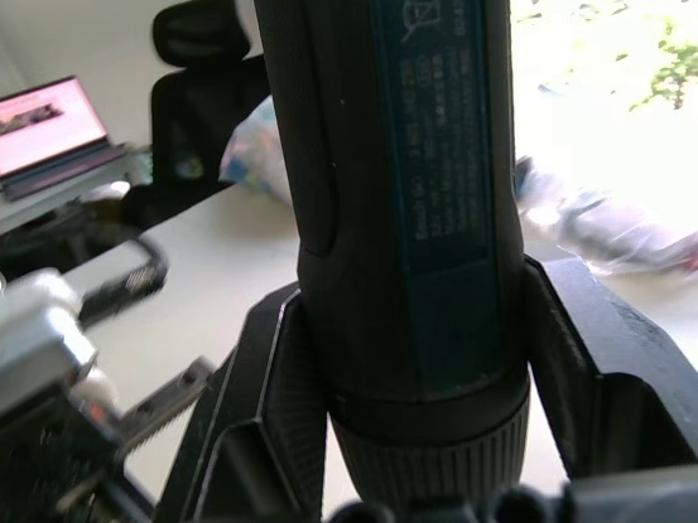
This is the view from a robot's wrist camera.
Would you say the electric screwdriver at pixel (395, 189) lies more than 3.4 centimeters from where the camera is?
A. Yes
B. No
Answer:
A
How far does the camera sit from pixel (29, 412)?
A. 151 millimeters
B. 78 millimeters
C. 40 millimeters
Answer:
A
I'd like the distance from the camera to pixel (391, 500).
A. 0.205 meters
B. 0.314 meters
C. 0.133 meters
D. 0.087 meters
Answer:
D
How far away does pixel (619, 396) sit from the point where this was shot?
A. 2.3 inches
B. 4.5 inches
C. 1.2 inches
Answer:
A
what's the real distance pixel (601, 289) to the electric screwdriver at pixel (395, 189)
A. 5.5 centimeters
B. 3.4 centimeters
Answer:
B
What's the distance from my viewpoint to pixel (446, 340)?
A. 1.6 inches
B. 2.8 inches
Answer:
B
